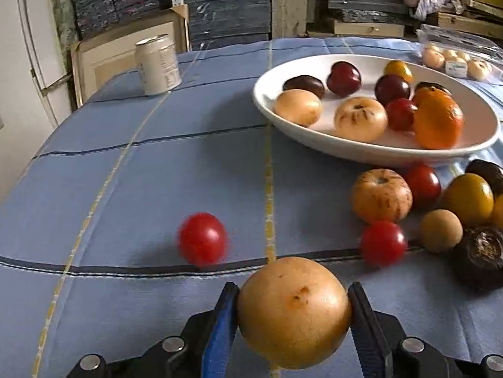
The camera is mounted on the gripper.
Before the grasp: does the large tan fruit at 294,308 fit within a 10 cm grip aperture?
Yes.
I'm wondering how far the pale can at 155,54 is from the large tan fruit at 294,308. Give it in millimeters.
409 mm.
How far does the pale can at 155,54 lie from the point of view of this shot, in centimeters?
33.6 cm.
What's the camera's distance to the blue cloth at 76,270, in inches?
6.5 in.
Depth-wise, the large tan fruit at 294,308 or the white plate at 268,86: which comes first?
The large tan fruit.
